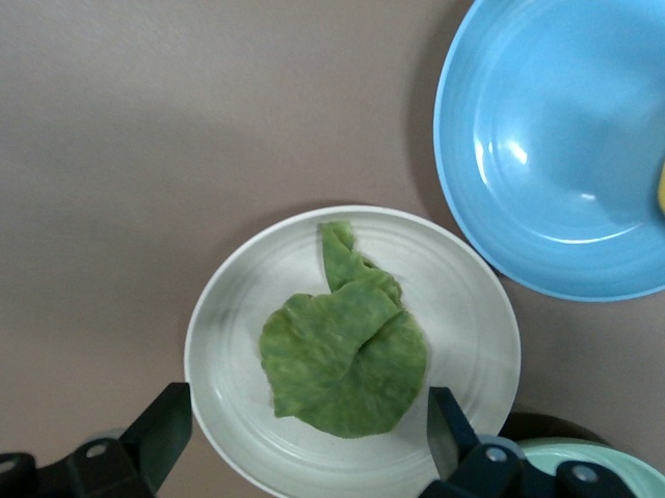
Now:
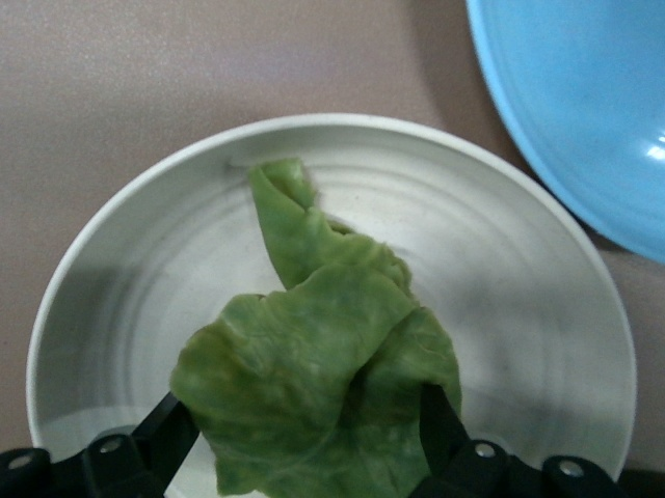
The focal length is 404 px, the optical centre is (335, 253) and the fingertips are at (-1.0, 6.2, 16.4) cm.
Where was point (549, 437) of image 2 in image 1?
[478, 389]
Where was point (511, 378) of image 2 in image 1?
[457, 353]
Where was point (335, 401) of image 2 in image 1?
[349, 358]
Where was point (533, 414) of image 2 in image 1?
[469, 375]
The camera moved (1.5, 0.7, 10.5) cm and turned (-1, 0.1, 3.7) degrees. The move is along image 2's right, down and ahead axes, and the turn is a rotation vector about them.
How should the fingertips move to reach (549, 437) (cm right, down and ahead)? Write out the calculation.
Match in image 1: (478, 389)
Lens distortion: small
Corrected for the turn = (478, 389) rotated by (1, -0.1, -3.7) degrees = (485, 372)
Parallax in y = 372 − 437 = -65 px
Pixels from centre = 372 − 253 = 119 px
Depth = (focal length × move down − pixels from centre × move ahead) ÷ parallax = (404 × 0.7 − 119 × 10.5) ÷ (-65) = (282.8 − 1249.5) ÷ (-65) = -966.7 ÷ (-65) = 14.9 cm
Right of the camera ≈ 8.0 cm
Down from the camera ≈ 6.9 cm
Offset = (right, down, depth) − fingertips = (8.0, 6.9, 14.9) − (-1.0, 6.2, 16.4) = (9.0, 0.7, -1.5) cm
Between the fingers? no
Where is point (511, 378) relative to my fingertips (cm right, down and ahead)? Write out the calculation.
Match in image 1: (457, 353)
Lens distortion: small
Corrected for the turn = (457, 353) rotated by (1, -0.1, -3.7) degrees = (462, 337)
Parallax in x = 462 − 511 = -49 px
Pixels from centre = 462 − 335 = 127 px
Depth = (focal length × move right − pixels from centre × move ahead) ÷ parallax = (404 × 1.5 − 127 × 10.5) ÷ (-49) = (606 − 1333.5) ÷ (-49) = -727.5 ÷ (-49) = 14.8 cm
Right of the camera = (x − centre x) × depth ÷ focal length = (511 − 335) × 14.8 ÷ 404 = 6.4 cm
Down from the camera = (y − centre y) × depth ÷ focal length = (378 − 253) × 14.8 ÷ 404 = 4.6 cm
Offset = (right, down, depth) − fingertips = (6.4, 4.6, 14.8) − (-1.0, 6.2, 16.4) = (7.4, -1.6, -1.6) cm
Between the fingers? no
